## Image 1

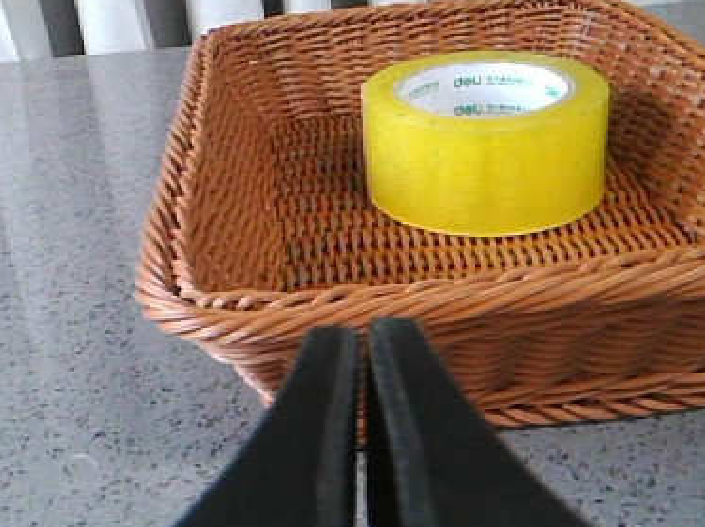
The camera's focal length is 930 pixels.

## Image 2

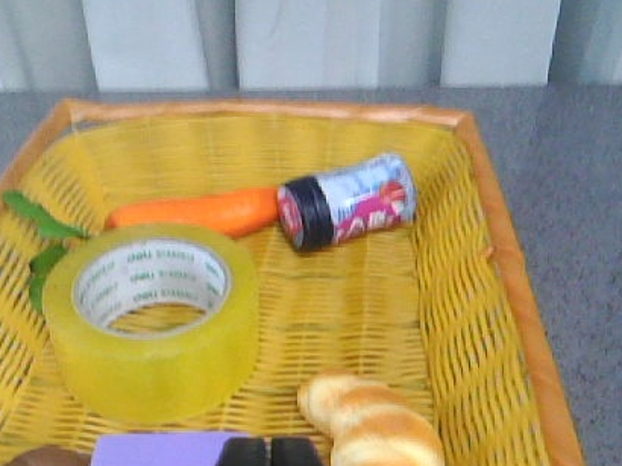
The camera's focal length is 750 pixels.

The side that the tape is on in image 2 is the left.
